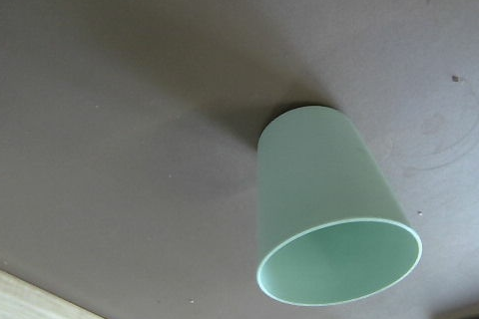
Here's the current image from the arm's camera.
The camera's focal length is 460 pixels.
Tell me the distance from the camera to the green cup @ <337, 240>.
25.6 centimetres
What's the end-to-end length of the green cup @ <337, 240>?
9.9 centimetres
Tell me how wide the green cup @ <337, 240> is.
6.4 centimetres
